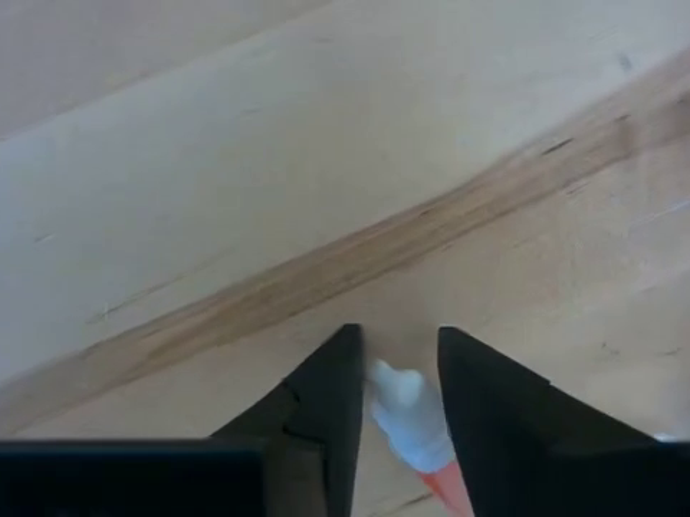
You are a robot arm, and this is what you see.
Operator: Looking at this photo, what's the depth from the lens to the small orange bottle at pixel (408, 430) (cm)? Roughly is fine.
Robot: approximately 10 cm
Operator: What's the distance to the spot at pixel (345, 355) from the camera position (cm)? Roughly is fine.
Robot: approximately 9 cm
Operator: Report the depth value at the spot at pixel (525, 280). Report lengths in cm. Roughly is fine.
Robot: approximately 10 cm
